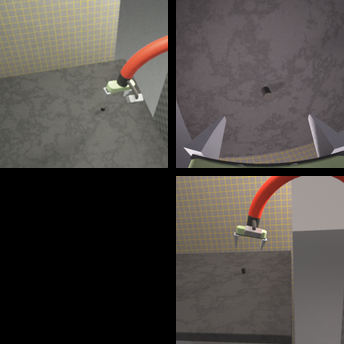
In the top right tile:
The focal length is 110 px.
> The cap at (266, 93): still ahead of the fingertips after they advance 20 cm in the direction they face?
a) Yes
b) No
b)
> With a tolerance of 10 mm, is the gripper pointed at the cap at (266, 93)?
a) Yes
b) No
b)
